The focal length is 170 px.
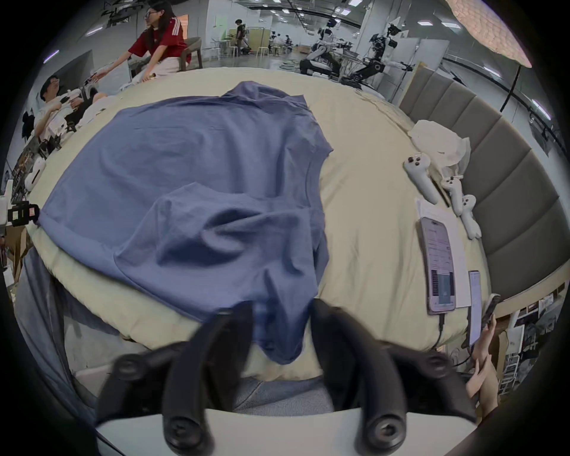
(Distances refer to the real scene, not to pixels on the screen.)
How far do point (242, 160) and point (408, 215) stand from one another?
286mm

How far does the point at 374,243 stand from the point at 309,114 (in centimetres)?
30.1

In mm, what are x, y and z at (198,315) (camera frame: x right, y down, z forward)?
(-81, 81, 130)

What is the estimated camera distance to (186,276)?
0.473 feet

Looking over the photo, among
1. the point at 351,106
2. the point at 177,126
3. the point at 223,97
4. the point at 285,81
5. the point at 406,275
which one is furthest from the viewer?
the point at 285,81

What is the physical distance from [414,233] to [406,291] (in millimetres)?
103

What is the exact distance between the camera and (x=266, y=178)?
22.0cm

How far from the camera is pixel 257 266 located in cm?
15.9

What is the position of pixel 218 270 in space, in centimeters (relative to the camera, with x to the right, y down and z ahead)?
(-6.5, 4.1, 15.3)

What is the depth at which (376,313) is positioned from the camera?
0.512 feet

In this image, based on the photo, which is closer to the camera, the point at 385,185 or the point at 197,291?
the point at 197,291

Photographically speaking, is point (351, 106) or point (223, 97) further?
point (351, 106)

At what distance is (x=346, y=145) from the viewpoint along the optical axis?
301mm

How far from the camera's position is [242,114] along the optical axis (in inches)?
11.89

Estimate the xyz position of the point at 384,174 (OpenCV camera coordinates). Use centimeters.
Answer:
(19.2, -10.6, 28.2)

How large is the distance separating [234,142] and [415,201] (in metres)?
0.353

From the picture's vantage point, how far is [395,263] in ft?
0.628

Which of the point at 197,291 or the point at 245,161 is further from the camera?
the point at 245,161

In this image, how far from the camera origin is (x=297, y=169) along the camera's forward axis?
24.0 cm

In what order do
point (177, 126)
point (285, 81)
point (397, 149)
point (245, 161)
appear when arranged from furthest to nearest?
point (285, 81) → point (397, 149) → point (177, 126) → point (245, 161)

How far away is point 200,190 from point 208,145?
0.344 feet

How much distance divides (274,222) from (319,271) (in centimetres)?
6.9

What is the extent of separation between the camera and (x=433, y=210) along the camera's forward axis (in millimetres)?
255
